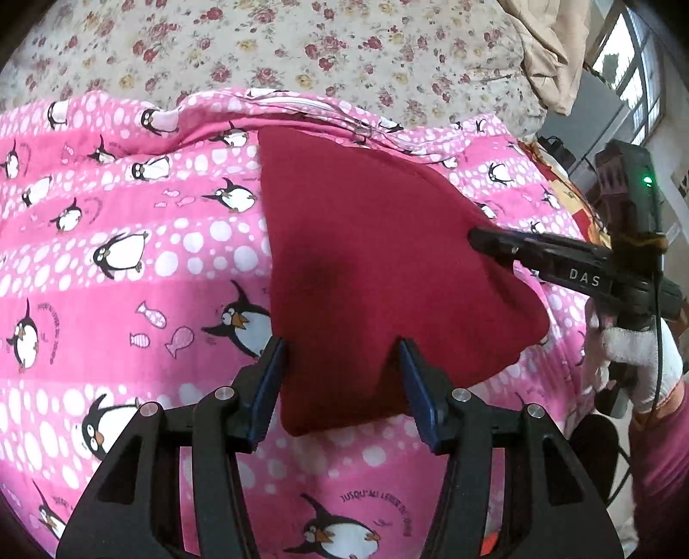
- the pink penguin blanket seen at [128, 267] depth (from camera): 149 mm
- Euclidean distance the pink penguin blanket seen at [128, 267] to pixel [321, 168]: 169 mm
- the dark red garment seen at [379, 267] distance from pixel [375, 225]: 34 mm
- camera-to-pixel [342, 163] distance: 205 mm
